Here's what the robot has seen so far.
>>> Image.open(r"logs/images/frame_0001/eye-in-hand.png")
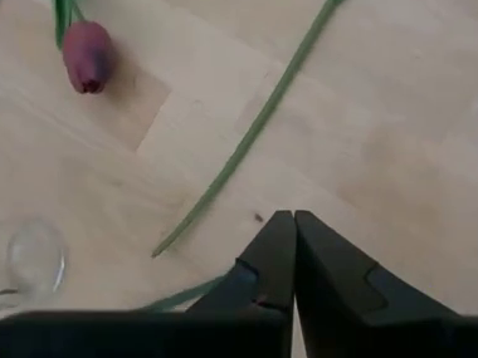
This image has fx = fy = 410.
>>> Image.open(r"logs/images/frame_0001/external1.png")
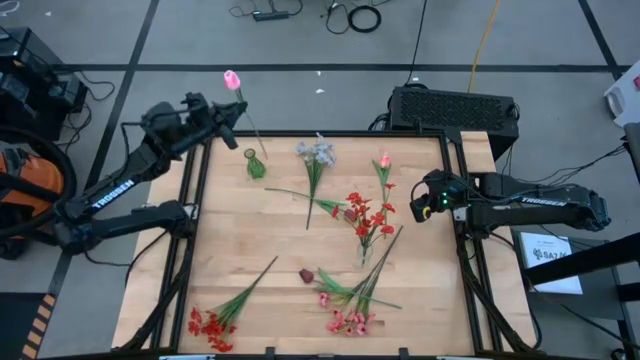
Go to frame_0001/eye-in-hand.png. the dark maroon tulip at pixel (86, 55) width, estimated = 3 cm
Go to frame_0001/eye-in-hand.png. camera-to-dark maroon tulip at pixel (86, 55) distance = 25 cm
